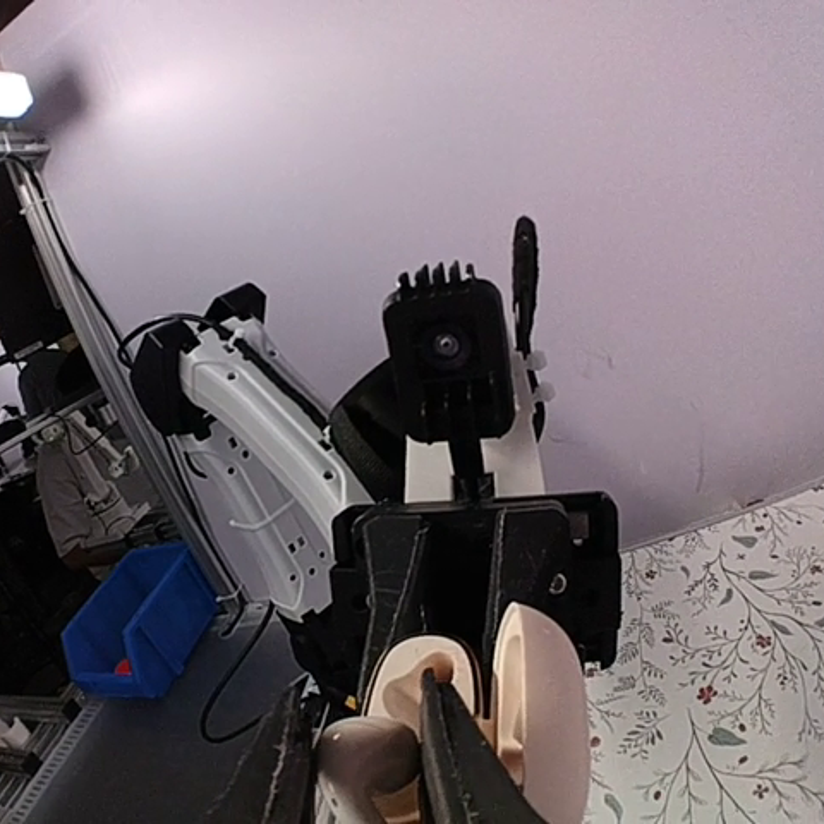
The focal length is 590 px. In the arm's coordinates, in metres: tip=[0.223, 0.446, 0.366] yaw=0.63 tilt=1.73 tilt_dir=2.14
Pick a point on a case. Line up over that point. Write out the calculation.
Case: at (536, 696)
Where the gripper would land: (365, 708)
Gap right in the picture ≈ 0.028 m
Gap up in the picture ≈ -0.006 m (measured in the arm's xy plane; from this camera angle, the point appears above the landing spot)
Picture right, in the arm's axes = (cos(yaw), sin(yaw)) = (cos(0.63), sin(0.63)) = (0.808, 0.589)
Picture up, in the arm's axes = (-sin(yaw), cos(yaw)) = (-0.589, 0.808)
Move = gap right × picture right + gap up × picture up = 0.028 × (0.808, 0.589) + (-0.006) × (-0.589, 0.808) = (0.026, 0.012) m
New position = tip + move = (0.223, 0.446) + (0.026, 0.012) = (0.249, 0.458) m
Distance to move = √(0.026² + 0.012²) = 0.029 m
Lined up already (within 0.02 m)? 0.029 ≥ 0.02, so no
